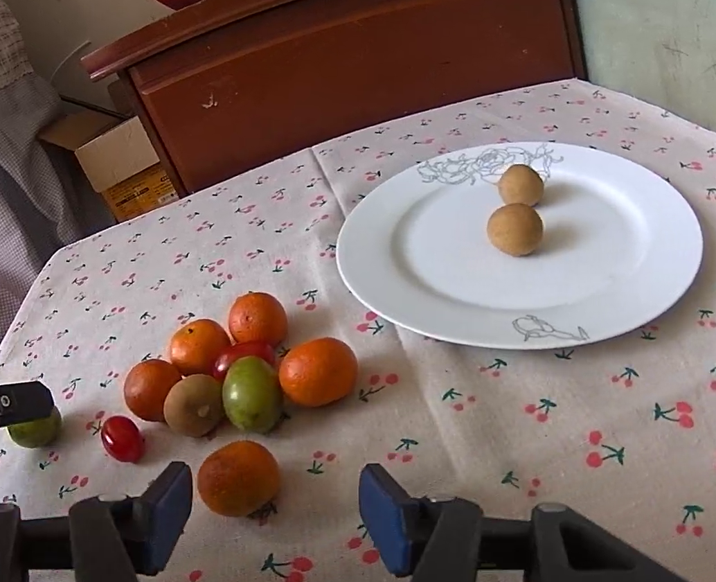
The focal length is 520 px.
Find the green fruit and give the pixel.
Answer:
(39, 429)

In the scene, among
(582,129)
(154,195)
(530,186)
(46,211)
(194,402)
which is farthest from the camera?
(154,195)

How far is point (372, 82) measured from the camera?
1.510ft

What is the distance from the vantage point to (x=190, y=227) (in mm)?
402

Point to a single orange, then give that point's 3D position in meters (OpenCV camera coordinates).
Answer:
(239,477), at (-0.040, 0.064, 0.166)

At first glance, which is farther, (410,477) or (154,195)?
(154,195)

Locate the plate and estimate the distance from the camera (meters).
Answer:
(453, 274), 0.259 meters

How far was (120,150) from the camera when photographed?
578 mm

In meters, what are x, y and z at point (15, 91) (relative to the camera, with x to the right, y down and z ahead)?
(-0.439, -0.286, 0.544)

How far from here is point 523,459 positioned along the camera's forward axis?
0.169 m

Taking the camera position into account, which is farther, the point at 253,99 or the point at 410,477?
the point at 253,99

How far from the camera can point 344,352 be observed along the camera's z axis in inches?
8.18

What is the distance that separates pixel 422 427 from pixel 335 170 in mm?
263

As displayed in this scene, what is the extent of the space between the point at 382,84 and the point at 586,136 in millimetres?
197

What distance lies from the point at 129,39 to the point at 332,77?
0.618 ft

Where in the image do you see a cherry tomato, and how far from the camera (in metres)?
[120, 441], 0.210 metres

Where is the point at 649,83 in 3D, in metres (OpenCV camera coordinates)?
(0.262, -0.187, 0.377)

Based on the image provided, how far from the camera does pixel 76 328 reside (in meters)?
0.328

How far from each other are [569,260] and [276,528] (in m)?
0.185

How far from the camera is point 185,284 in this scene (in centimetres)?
33.1

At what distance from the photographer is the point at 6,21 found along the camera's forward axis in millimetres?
532
